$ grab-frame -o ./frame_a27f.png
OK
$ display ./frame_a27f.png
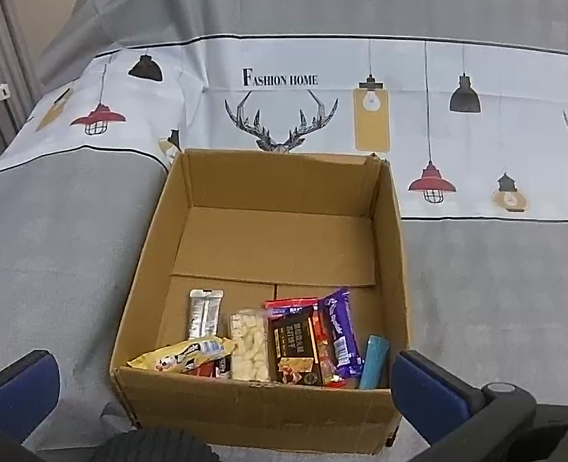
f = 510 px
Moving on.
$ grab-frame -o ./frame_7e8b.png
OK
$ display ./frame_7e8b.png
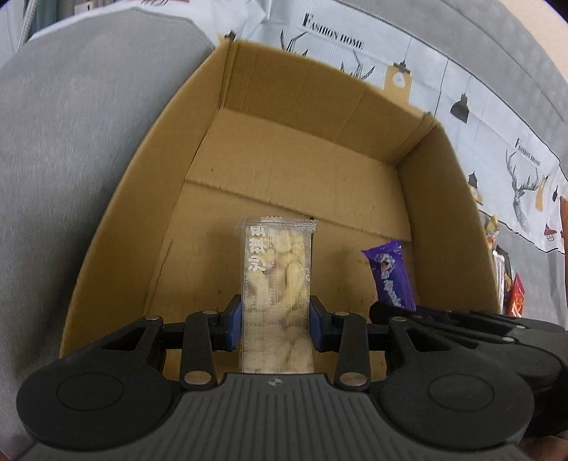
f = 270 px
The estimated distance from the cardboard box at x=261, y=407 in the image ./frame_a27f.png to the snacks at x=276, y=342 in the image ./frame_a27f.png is 10.5 cm.
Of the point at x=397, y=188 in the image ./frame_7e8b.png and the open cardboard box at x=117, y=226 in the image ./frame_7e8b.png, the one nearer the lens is the open cardboard box at x=117, y=226 in the image ./frame_7e8b.png.
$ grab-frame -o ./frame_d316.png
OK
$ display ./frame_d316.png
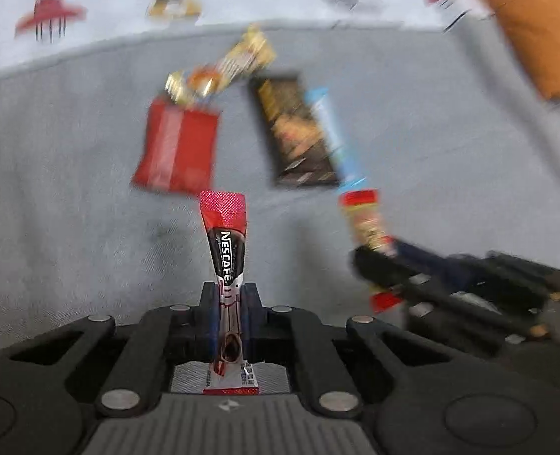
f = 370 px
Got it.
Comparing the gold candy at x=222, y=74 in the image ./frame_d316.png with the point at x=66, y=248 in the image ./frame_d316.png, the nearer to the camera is the point at x=66, y=248 in the image ./frame_d316.png.
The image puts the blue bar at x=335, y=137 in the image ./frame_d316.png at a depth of 31.0 cm.
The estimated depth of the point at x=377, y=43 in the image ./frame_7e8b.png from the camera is 37.5 cm.
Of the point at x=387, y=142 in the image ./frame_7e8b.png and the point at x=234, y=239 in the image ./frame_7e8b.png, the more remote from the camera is the point at x=387, y=142 in the image ./frame_7e8b.png.
